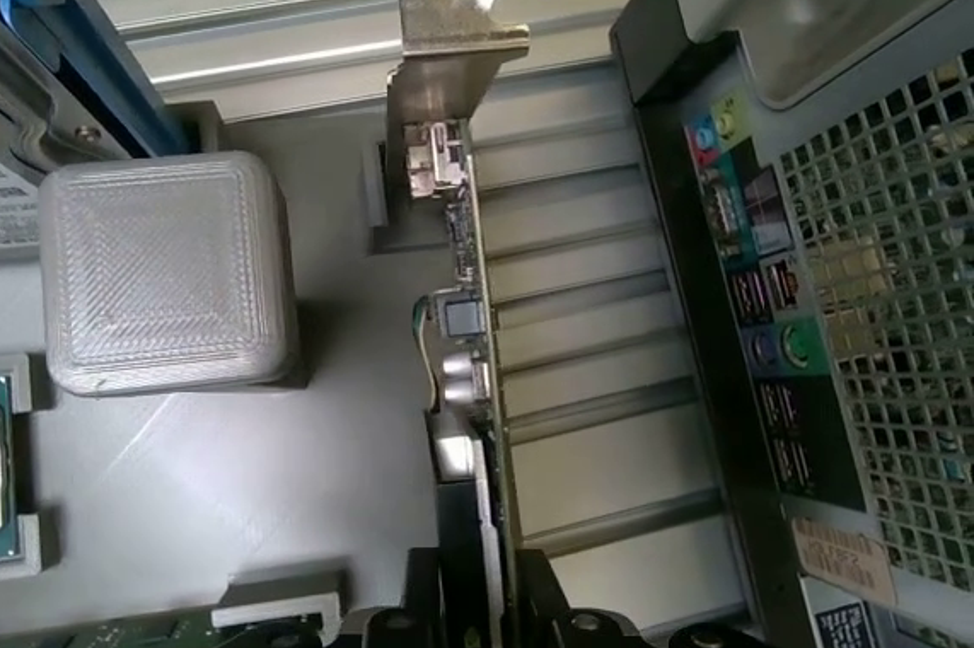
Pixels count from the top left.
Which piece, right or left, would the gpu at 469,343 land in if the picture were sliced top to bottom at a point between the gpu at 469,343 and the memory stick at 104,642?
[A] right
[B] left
[A] right
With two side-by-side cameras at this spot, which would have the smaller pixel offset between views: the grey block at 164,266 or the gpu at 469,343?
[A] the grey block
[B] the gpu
[B] the gpu
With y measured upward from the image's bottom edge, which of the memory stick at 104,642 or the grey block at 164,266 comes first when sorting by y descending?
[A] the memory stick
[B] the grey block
[B] the grey block
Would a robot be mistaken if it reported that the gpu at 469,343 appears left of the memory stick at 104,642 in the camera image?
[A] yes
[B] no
[A] yes
